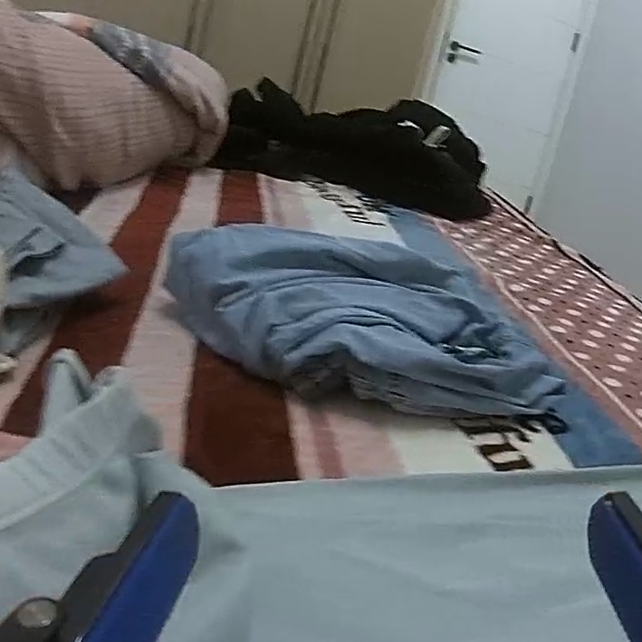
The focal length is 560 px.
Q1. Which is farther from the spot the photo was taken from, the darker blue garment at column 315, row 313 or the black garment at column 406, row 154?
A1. the black garment

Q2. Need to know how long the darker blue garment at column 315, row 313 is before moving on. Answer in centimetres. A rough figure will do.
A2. 34 centimetres

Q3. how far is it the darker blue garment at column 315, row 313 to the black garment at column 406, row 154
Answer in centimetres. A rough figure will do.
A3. 68 centimetres

